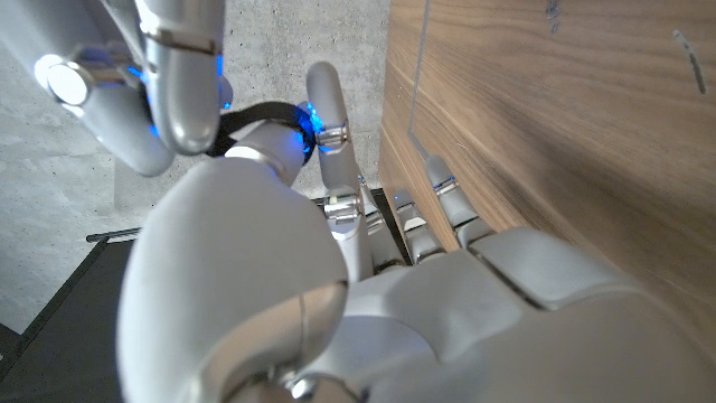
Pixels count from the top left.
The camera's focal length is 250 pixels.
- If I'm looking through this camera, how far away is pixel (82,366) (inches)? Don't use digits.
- nineteen inches
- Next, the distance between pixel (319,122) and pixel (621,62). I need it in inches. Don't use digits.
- eight inches
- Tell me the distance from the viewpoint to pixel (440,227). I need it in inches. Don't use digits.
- seventeen inches
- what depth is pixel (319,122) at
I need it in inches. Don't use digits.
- five inches
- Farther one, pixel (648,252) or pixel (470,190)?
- pixel (470,190)
